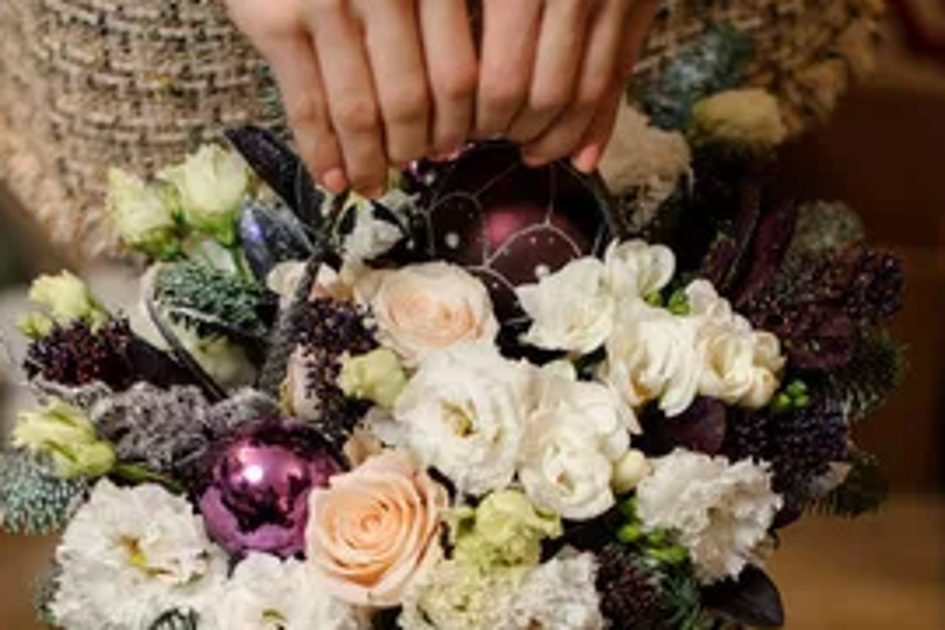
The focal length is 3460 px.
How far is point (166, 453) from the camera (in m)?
1.544
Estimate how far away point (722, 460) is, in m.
1.508
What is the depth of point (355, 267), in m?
1.569
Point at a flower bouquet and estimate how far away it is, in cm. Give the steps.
Pixel: (460, 463)
Edge pixels: (40, 589), (894, 344)
Span in the image = √((894 − 40)² + (589 − 344)²) = 888 px
True span ≈ 39.4 cm
Depth = focal length × true span ÷ span in the image = 3460 × 39.4 ÷ 888 = 153.5 cm
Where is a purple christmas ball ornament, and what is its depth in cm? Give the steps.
Pixel: (509, 218)
Edge pixels: (421, 201), (610, 239)
Span in the image = √((610 − 421)² + (239 − 201)²) = 193 px
True span ≈ 8.8 cm
Depth = focal length × true span ÷ span in the image = 3460 × 8.8 ÷ 193 = 157.8 cm
